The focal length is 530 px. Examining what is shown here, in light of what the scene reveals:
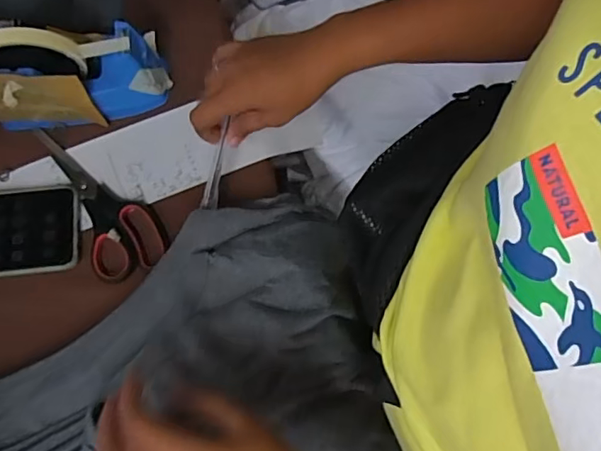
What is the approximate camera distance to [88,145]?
511mm

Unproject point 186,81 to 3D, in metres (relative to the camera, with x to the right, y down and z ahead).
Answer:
(-0.112, -0.142, 0.526)

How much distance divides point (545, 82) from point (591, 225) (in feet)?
0.175

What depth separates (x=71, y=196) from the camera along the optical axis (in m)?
0.491

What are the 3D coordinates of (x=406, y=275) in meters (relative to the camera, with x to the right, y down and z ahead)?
(0.067, 0.032, 0.333)

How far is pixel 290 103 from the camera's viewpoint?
0.420m

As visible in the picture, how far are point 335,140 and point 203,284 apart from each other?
0.306 meters

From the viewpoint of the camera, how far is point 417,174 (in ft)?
1.251

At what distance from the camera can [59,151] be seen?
50.9 cm

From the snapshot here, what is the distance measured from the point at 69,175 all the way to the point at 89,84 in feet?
0.288

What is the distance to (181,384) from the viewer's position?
41.8 cm

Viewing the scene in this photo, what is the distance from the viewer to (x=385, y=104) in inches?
26.11

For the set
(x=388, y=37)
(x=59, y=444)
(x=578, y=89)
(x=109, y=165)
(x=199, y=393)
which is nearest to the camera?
(x=578, y=89)

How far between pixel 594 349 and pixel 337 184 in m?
0.501

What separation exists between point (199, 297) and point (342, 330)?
124 millimetres

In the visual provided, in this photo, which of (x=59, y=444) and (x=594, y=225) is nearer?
(x=594, y=225)

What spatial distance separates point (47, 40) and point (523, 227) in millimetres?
409

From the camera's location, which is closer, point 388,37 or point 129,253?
point 388,37

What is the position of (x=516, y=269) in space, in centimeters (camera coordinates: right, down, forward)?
(8.3, 1.7, 20.0)

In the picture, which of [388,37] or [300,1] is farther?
[300,1]

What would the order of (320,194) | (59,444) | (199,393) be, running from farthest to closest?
(320,194), (59,444), (199,393)

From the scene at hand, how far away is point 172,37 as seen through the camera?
21.02 inches

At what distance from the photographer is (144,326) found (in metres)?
0.439
